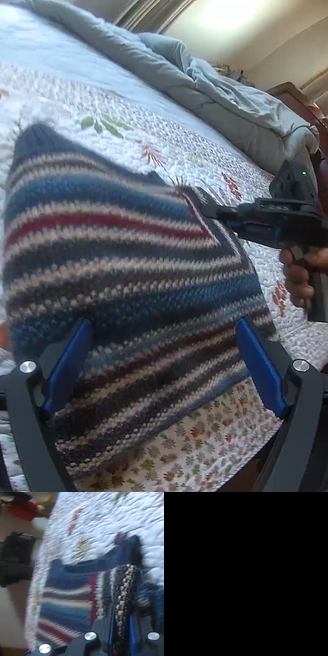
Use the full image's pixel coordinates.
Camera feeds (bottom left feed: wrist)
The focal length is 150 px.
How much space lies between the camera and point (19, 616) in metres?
1.992

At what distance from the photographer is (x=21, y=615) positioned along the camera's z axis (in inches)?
79.19

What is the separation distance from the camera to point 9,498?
5.419 ft

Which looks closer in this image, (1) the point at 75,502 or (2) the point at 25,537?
(1) the point at 75,502

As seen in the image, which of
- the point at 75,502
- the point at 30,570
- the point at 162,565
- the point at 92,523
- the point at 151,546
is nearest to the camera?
the point at 162,565

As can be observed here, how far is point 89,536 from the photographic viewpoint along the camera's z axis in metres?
0.349

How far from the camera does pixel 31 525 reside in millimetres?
2174

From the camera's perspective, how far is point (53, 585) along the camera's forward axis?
24.9 cm

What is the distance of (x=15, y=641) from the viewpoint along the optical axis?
1.936 m

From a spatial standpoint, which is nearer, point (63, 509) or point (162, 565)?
point (162, 565)

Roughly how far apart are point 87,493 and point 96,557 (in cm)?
30.7

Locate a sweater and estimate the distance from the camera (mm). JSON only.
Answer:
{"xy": [123, 583], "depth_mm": 124}

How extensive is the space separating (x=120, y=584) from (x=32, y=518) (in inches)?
90.23

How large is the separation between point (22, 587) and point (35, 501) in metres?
1.366

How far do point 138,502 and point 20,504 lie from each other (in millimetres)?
2129

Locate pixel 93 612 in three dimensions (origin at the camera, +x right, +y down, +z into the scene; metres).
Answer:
(0.011, 0.040, 0.150)

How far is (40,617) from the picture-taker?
260 mm

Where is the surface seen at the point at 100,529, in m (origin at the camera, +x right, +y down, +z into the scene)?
(0.038, -0.099, 0.314)
